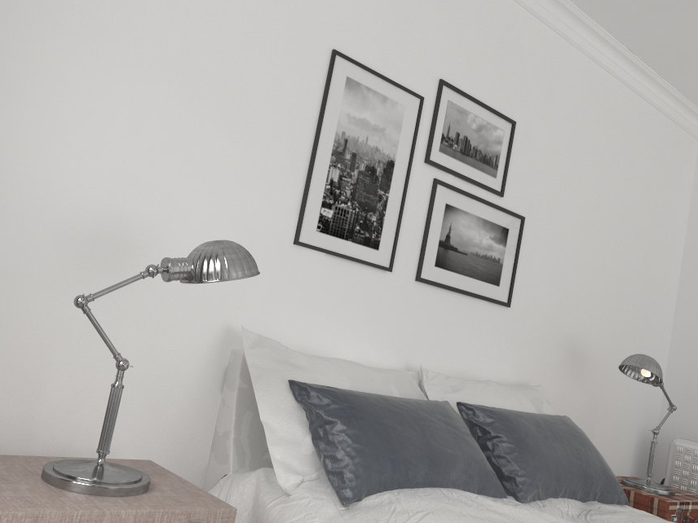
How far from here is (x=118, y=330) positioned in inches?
94.5

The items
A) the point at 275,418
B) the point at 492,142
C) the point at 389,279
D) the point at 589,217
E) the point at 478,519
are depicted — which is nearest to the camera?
the point at 478,519

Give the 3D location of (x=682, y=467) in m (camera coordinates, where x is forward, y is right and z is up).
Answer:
(4.43, 2.06, -1.27)

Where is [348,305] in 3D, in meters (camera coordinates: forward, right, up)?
(3.05, 0.00, -0.19)

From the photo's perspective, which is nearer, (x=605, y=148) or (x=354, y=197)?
(x=354, y=197)

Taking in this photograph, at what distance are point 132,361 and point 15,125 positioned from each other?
0.83 meters

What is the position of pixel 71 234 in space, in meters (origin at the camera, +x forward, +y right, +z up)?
(2.29, -0.87, 0.09)

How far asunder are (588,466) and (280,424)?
148 centimetres

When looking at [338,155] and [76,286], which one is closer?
[76,286]

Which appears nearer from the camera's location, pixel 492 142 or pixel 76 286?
pixel 76 286

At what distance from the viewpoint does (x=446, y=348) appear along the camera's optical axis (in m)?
3.47

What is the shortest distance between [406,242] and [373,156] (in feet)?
1.41

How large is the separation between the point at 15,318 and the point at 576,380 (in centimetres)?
314

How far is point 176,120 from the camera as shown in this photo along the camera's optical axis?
2505 mm

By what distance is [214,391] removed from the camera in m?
2.65

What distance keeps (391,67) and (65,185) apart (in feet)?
4.98

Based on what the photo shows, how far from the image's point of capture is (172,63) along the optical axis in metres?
2.48

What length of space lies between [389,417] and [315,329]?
61 centimetres

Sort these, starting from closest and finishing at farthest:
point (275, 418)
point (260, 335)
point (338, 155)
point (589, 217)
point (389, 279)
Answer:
point (275, 418) < point (260, 335) < point (338, 155) < point (389, 279) < point (589, 217)

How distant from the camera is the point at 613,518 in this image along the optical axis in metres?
2.76

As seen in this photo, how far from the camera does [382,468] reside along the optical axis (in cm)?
227

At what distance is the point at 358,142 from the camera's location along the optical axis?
3.04 metres

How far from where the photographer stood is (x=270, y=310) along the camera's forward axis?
2.79 meters
